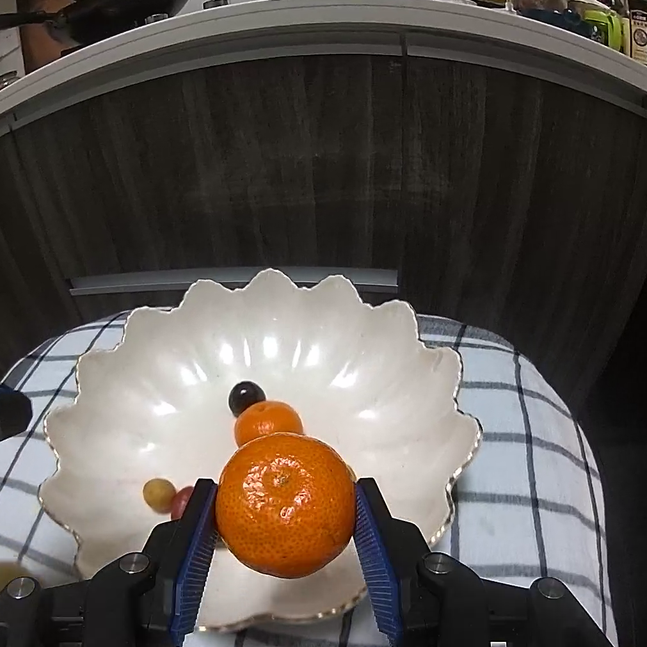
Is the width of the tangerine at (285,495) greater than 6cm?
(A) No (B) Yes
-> (A)
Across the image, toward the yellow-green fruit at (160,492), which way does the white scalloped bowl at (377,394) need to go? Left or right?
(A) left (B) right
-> (A)
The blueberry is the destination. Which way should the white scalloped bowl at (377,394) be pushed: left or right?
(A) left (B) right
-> (A)
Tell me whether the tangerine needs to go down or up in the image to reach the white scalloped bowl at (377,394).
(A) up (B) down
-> (A)
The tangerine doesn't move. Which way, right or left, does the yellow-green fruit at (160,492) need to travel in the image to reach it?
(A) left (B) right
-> (B)
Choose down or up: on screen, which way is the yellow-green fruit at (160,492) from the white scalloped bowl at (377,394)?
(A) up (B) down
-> (B)
